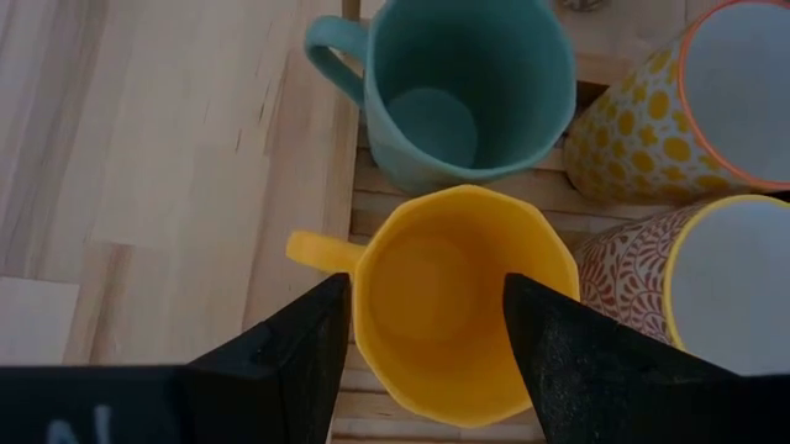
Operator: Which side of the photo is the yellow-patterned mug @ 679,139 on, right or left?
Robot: right
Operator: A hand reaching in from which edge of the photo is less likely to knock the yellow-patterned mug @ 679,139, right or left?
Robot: left
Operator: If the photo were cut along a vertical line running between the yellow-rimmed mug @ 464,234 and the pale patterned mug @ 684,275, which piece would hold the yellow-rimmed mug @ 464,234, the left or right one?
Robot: left
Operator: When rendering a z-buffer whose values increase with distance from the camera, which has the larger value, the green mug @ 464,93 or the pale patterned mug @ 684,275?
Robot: the green mug
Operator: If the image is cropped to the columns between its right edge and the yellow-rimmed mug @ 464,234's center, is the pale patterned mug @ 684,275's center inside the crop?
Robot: yes
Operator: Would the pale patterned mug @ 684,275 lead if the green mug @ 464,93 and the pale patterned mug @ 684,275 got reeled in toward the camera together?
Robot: yes
